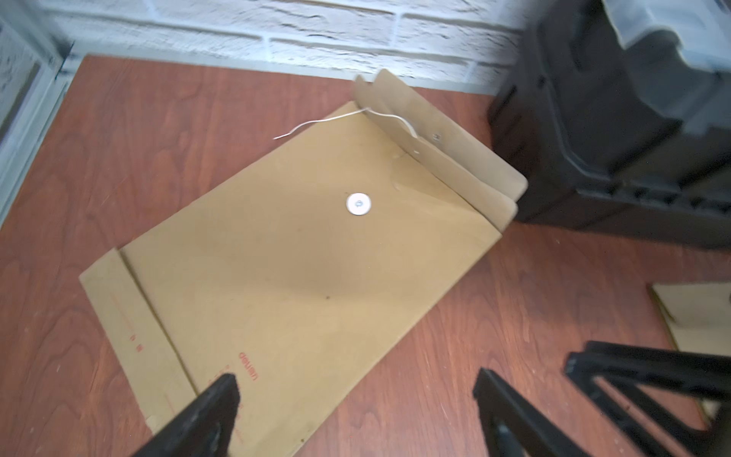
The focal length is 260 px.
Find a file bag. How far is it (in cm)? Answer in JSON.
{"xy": [296, 276], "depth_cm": 25.9}
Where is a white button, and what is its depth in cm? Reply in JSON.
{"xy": [358, 204], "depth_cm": 28.8}
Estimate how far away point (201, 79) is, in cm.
35.5
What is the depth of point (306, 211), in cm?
28.5
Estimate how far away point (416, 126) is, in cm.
33.2
